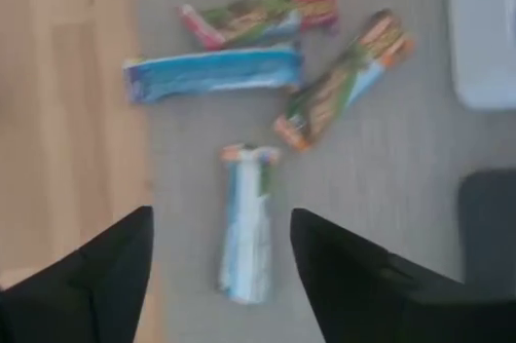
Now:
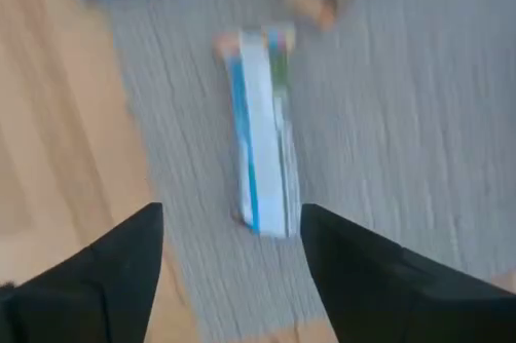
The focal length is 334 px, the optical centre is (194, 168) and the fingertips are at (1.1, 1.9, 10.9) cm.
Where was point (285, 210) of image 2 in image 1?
[256, 282]
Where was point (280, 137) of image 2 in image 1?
[259, 227]
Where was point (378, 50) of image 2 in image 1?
[338, 176]
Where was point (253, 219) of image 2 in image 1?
[231, 284]
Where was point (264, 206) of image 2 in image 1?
[241, 276]
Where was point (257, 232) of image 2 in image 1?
[233, 295]
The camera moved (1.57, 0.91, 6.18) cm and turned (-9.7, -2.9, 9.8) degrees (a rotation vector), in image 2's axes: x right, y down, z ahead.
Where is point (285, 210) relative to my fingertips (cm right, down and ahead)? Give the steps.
Match in image 1: (256, 282)
Lens distortion: small
With the camera's turn undone = (256, 282) rotated by (9.7, 2.9, -9.8) degrees = (284, 210)
Disparity in x = 284 - 285 = -1 px, too small to triangulate
Depth by eye ≈ 17.4 cm
Right of the camera = (x - centre x) * depth / focal length = (285 - 194) * 17.4 / 334 = 4.7 cm
Down from the camera = (y - centre y) * depth / focal length = (210 - 168) * 17.4 / 334 = 2.2 cm
Offset = (right, down, depth) - fingertips = (4.7, 2.2, 17.4) - (1.1, 1.9, 10.9) = (3.6, 0.3, 6.5) cm
Would closing now pinch that exact spot? no
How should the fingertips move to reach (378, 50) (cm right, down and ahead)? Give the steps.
Match in image 1: (338, 176)
Lens distortion: small
With the camera's turn undone = (338, 176) rotated by (9.7, 2.9, -9.8) degrees = (355, 92)
Disparity in y = 92 - 50 = 42 px
Pixels from centre = 92 - 168 = -76 px
Depth = (focal length * move down - pixels from centre * move ahead) / disparity = (334 * 0.91 - (-76) * 6.18) / 42 = (303.94 - (-469.68)) / 42 = 773.62 / 42 = 18.4 cm
Right of the camera ≈ 10.3 cm
Down from the camera ≈ -6.6 cm
Offset = (right, down, depth) - fingertips = (10.3, -6.6, 18.4) - (1.1, 1.9, 10.9) = (9.2, -8.5, 7.5) cm
Would closing now pinch that exact spot? no
